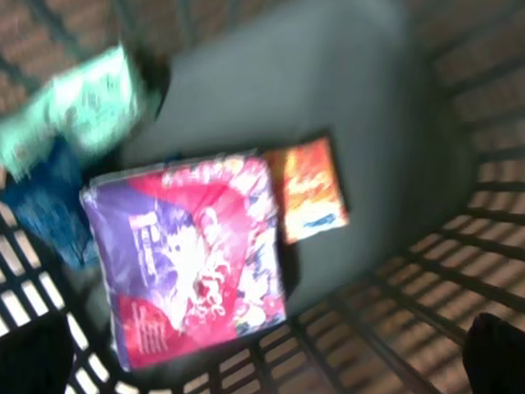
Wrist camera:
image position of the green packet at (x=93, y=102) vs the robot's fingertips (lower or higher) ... Higher.
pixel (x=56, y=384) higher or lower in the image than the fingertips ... Lower.
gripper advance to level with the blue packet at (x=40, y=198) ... 16.1 centimetres.
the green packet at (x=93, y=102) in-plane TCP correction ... Left by 11.6 centimetres and up by 0.1 centimetres.
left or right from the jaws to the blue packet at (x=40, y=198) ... Left.
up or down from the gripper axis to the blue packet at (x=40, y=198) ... Down.
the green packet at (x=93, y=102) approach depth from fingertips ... 20.5 centimetres.
